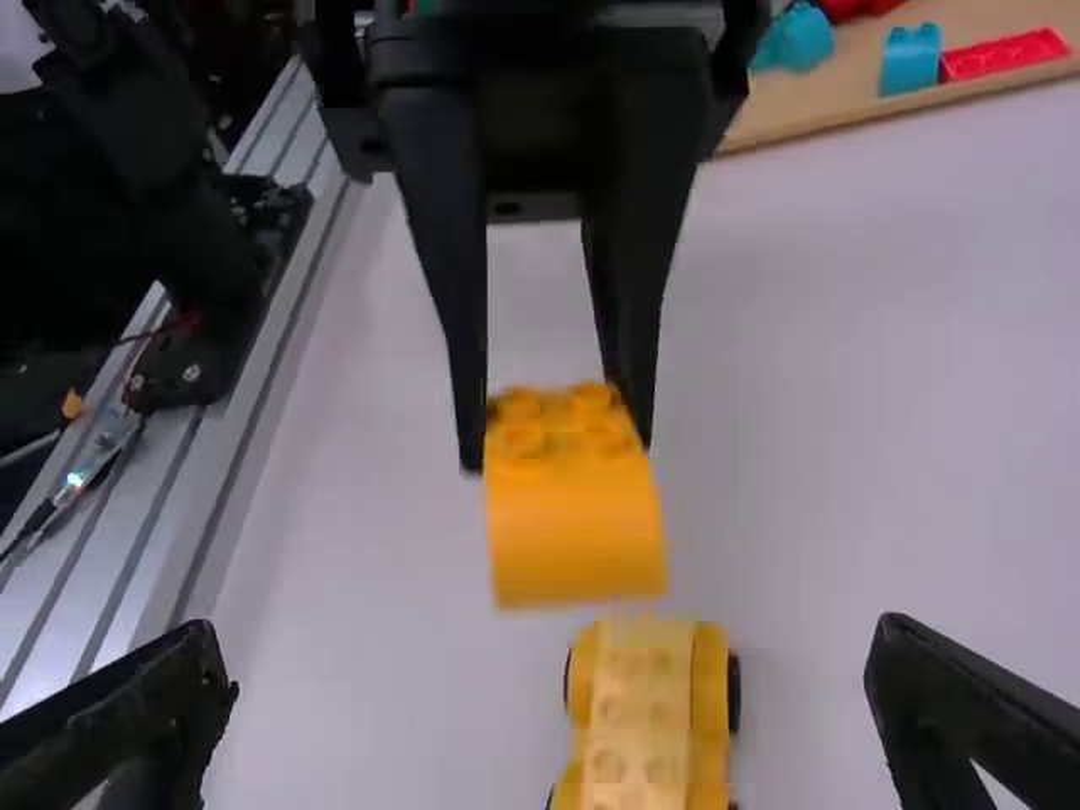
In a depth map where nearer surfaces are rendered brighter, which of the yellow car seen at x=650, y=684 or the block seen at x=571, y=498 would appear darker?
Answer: the yellow car
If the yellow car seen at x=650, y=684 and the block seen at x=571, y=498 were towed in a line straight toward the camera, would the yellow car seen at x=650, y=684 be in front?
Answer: no
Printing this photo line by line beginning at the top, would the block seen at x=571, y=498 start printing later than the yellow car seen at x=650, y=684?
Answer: no
